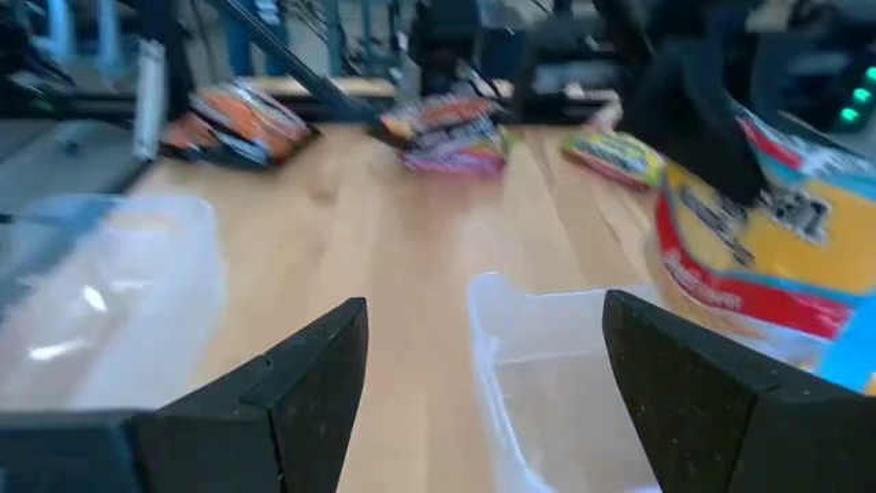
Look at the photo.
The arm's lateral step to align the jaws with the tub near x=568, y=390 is 7.9 centimeters right.
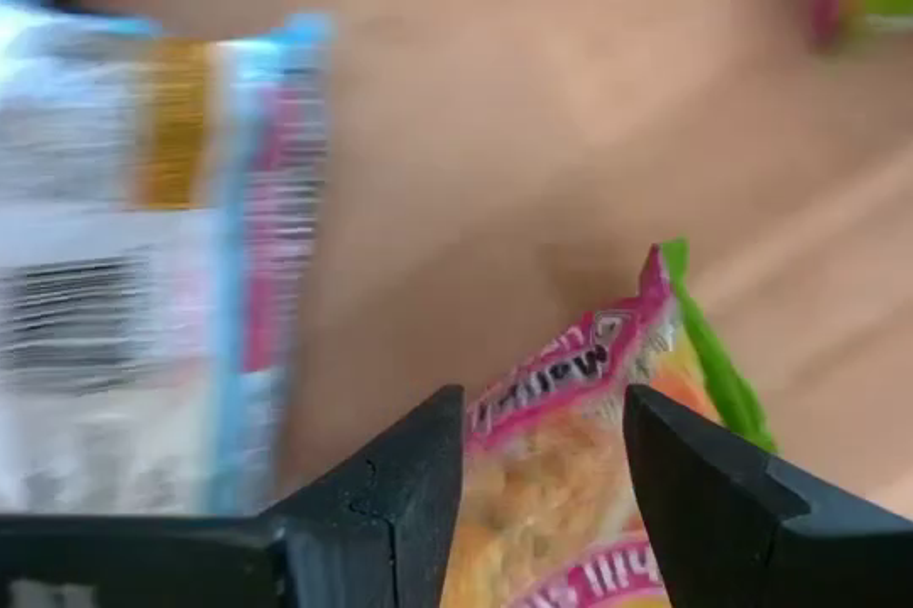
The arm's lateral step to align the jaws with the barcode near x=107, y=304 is 10.5 centimeters left.
